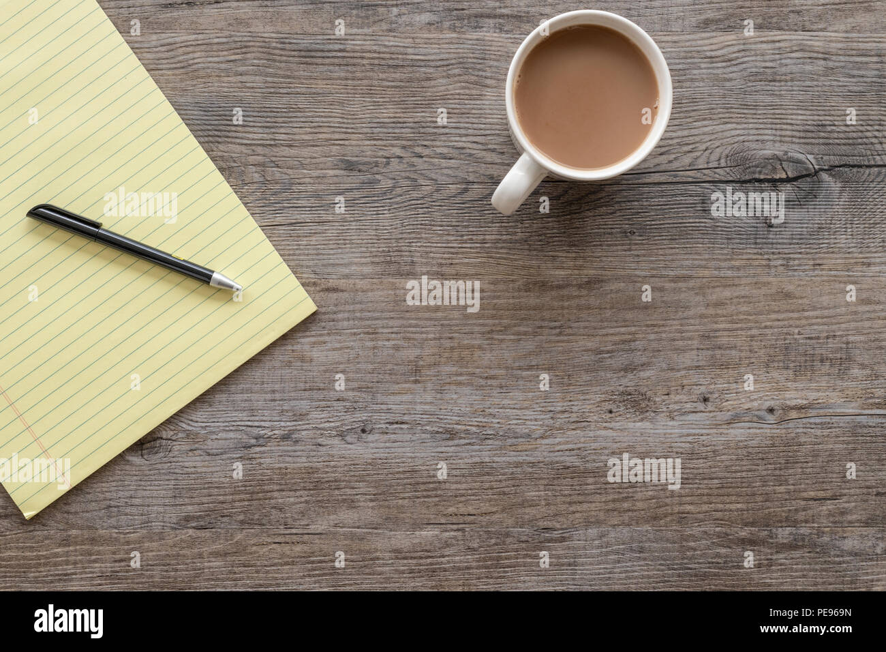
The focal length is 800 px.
Prompt: Estimate the white ceramic mug at (544, 163)'s real width, not how big it looks in the image. In inches, please.
Response: Looks like 4 in.

Prompt: Sanity check: how long is the pen barrel really? In inches, please.
Response: It comes to about 3 in.

Prompt: The pen clip — how long is it? In inches, please.
Response: Somewhere around 2 in.

Prompt: Longest side of the white ceramic mug at (544, 163) — how long? In inches, please.
Response: Approximately 5 in.

Prompt: How long is the black pen please? In inches, please.
Response: Approximately 5 in.

Prompt: how wide would u say the milky tea in mug at (587, 96) is
In inches, please.
Response: Close to 3 in.

Prompt: Camera-to-black pen range? In inches, please.
Response: Looks like 20 in.

